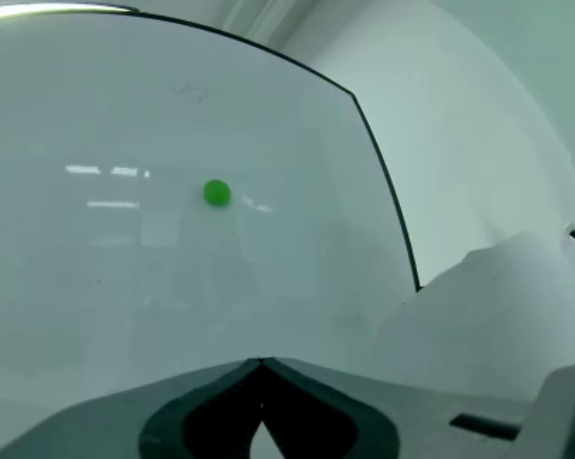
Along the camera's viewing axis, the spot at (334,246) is 272 mm out.
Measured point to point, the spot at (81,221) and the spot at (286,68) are 464 mm apart.
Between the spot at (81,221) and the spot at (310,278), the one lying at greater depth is the spot at (310,278).
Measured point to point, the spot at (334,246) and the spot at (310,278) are 63 mm apart.
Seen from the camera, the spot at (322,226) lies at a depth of 273 mm.
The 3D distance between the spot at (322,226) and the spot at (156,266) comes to 197 mm.
